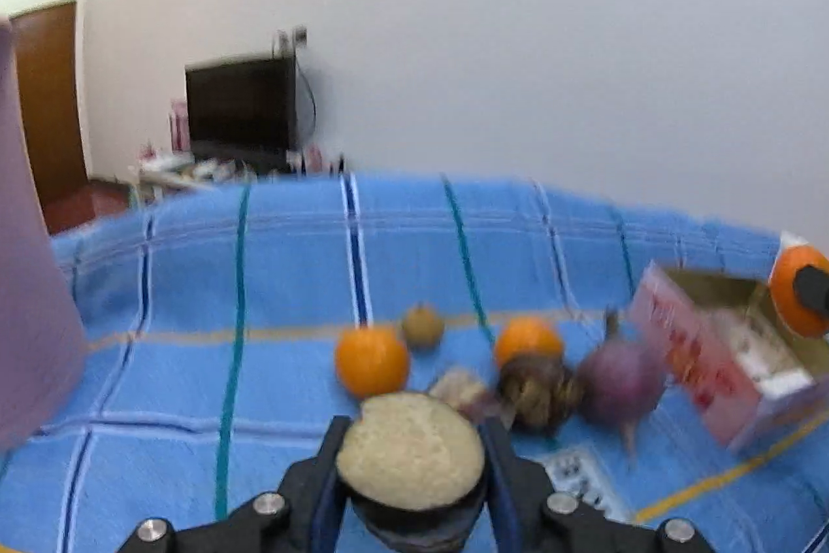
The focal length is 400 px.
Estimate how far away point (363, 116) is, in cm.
141.3
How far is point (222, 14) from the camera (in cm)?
138.4
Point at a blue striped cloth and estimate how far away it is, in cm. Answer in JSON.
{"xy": [166, 286], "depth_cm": 24.3}
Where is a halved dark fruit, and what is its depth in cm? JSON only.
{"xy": [411, 463], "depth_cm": 9.2}
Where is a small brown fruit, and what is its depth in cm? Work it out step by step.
Pixel: (422, 325)
Endpoints: (414, 307), (433, 349)
Span in pixels = sqrt((433 - 414)^2 + (349 - 307)^2) = 46 px
Actual span: about 2.7 cm
Distance = focal length * actual span / span in pixels = 400 * 2.7 / 46 = 23.5 cm
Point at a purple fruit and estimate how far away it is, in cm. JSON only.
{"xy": [620, 381], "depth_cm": 18.1}
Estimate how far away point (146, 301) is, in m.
0.24
